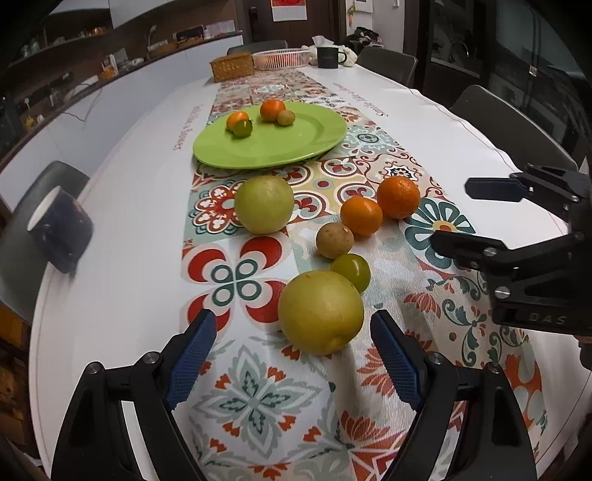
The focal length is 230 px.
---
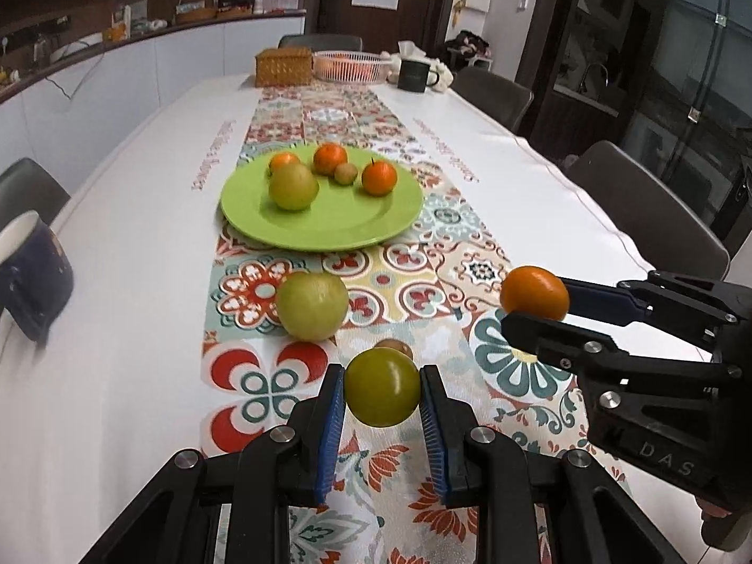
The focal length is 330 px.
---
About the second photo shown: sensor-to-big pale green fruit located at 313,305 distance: 0.198 m
